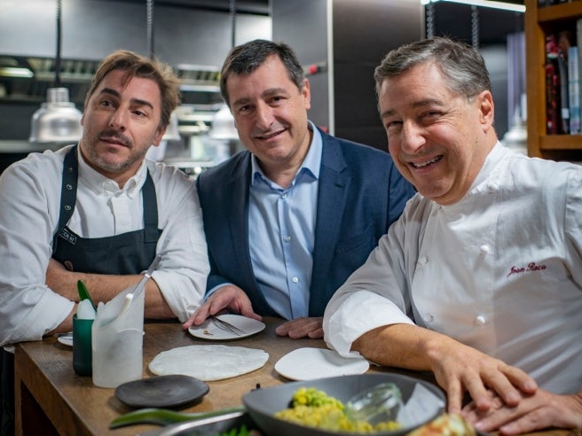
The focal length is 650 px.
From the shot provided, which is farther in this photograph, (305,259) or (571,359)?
(305,259)

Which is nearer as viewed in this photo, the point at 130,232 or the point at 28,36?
the point at 130,232

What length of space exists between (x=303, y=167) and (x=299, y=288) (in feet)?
1.47

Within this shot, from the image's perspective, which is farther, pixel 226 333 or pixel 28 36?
pixel 28 36

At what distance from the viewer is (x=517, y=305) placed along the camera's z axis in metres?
1.56

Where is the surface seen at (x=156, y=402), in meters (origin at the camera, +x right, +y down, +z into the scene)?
(-0.27, 0.37, 1.31)

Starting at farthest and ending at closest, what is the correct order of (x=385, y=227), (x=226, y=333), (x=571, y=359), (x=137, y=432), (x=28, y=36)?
1. (x=28, y=36)
2. (x=385, y=227)
3. (x=226, y=333)
4. (x=571, y=359)
5. (x=137, y=432)

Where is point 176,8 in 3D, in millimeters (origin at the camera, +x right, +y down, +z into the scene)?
(-1129, -2079, 6455)

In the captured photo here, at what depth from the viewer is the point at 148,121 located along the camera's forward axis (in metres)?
2.38

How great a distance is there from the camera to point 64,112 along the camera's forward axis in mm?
3804

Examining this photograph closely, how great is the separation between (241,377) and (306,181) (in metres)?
1.07

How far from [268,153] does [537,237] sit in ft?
3.67

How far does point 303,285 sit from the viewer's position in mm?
2358

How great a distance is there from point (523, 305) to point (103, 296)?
126cm

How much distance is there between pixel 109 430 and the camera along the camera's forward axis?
4.03 feet

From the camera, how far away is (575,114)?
2.48 metres

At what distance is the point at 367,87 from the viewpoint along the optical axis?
4.44 m

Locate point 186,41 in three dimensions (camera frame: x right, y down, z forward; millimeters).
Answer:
(-1038, -1763, 6492)

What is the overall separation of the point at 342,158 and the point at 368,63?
2.17m

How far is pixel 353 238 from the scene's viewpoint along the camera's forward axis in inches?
91.2

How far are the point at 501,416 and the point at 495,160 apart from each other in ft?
2.18

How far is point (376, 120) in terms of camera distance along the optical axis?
4496 mm

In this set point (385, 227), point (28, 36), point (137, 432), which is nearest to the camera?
point (137, 432)
